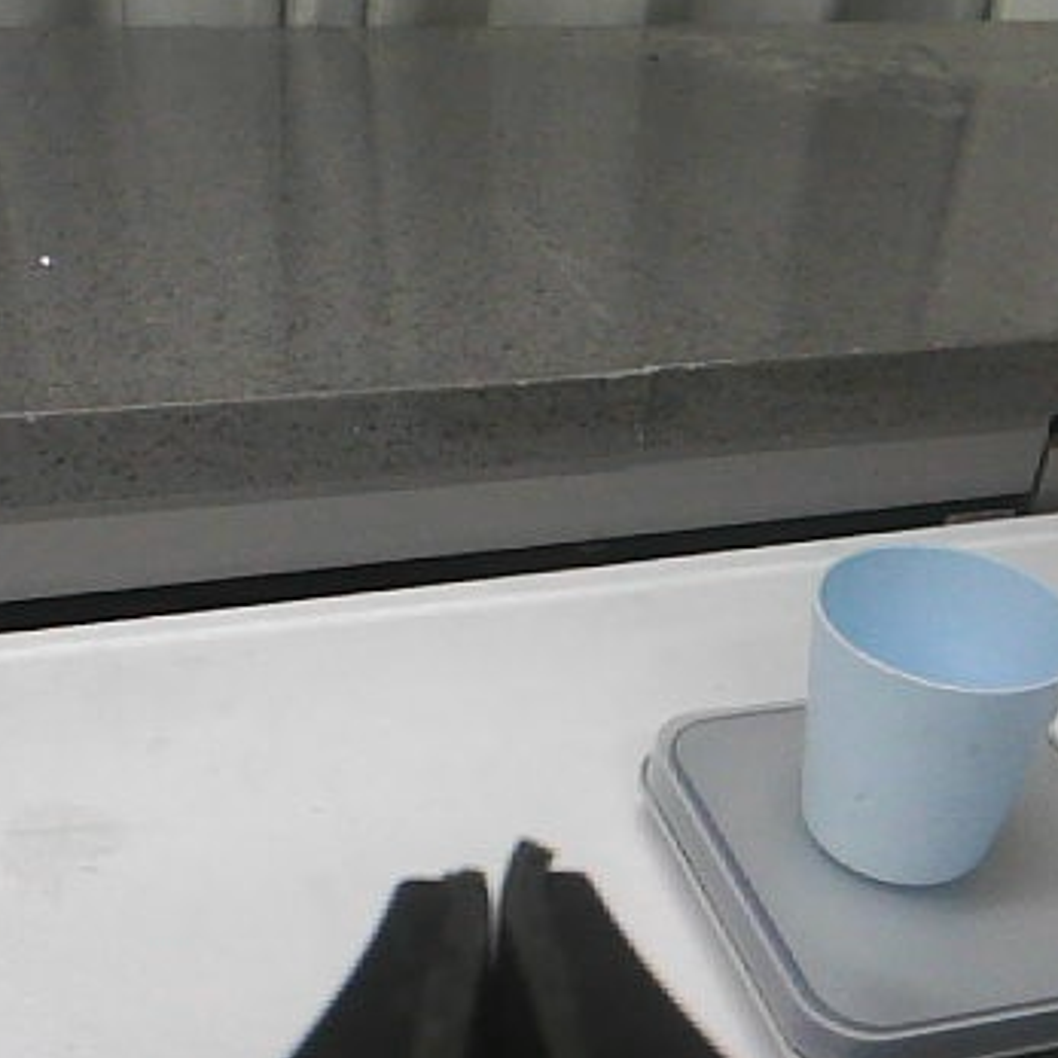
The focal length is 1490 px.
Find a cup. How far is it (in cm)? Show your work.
Pixel: (946, 657)
Edge pixels: (921, 883), (956, 549)
Size in pixels = √((956 − 921)² + (883 − 549)²) = 336 px
Actual size ≈ 10.0 cm
Depth = focal length × actual size ÷ size in pixels = 1490 × 10.0 ÷ 336 = 44.3 cm
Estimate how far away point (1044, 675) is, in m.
0.424
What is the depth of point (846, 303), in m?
0.685
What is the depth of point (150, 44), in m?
1.020
